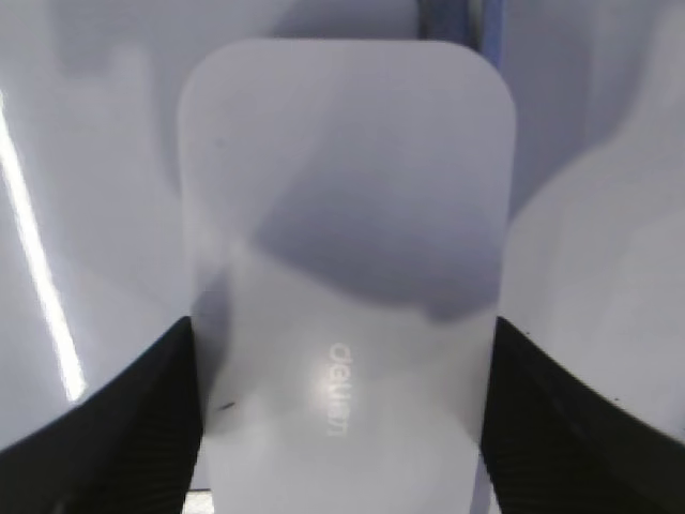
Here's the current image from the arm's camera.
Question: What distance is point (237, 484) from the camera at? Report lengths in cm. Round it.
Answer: 12

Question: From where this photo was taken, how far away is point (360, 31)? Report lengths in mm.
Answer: 118

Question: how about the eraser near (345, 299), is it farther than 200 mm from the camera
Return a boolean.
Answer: false

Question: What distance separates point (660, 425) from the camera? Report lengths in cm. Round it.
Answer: 17

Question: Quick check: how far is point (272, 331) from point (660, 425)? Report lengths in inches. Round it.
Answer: 5

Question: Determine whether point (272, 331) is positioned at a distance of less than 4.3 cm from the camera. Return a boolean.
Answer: false

